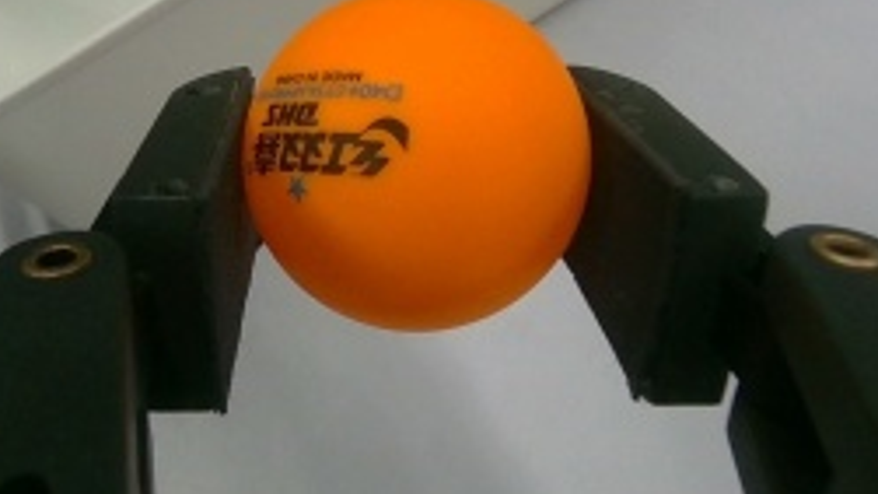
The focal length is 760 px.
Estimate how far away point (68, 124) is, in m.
0.181
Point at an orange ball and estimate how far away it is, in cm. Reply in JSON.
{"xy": [418, 134], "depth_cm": 7.8}
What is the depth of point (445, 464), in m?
0.193
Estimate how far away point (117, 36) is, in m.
0.170
